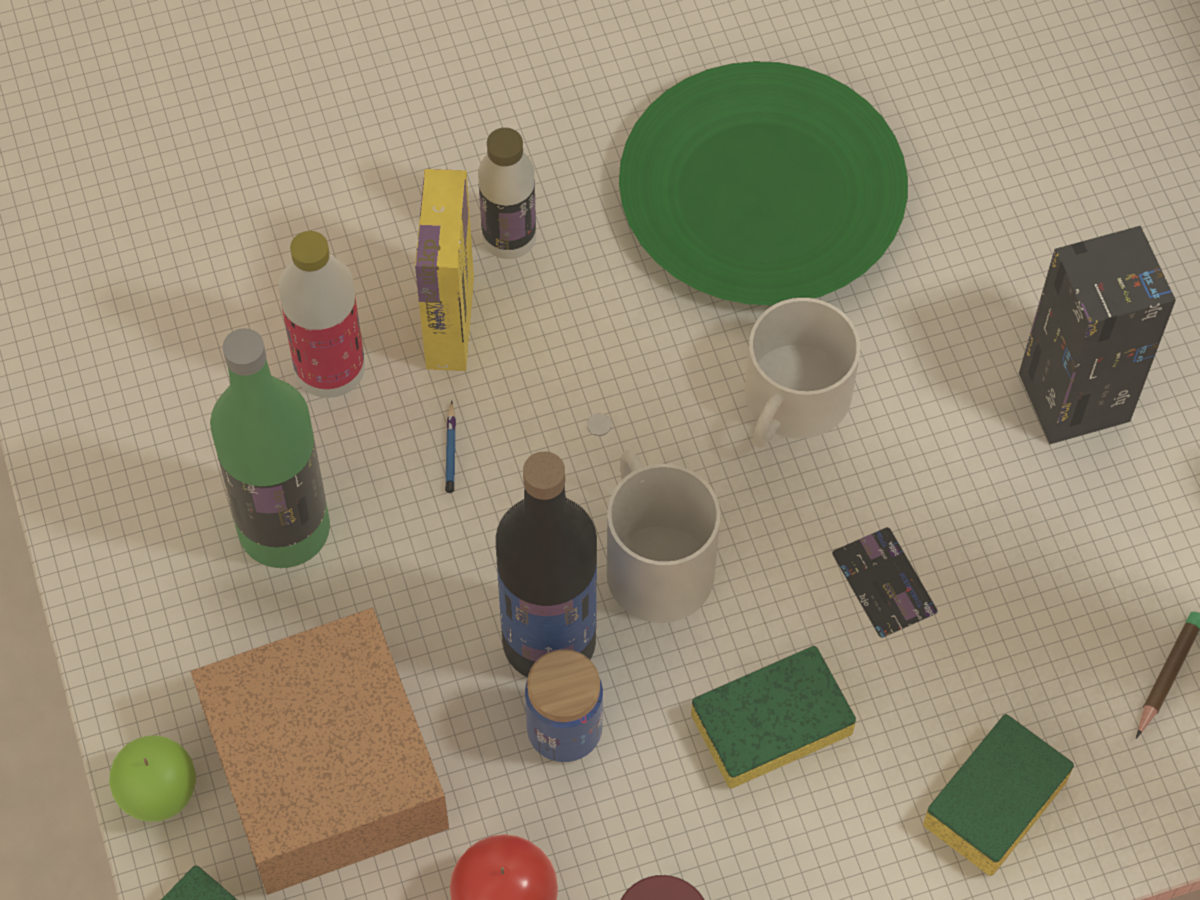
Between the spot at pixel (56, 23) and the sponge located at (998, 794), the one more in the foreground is the sponge located at (998, 794).
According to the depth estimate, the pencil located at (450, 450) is 2.29 m from the camera.
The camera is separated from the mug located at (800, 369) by 2.33 m.
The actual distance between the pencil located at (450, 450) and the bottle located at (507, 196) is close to 0.22 m.
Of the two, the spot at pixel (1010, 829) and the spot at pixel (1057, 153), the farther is the spot at pixel (1057, 153).
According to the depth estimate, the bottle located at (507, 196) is 2.29 m from the camera.
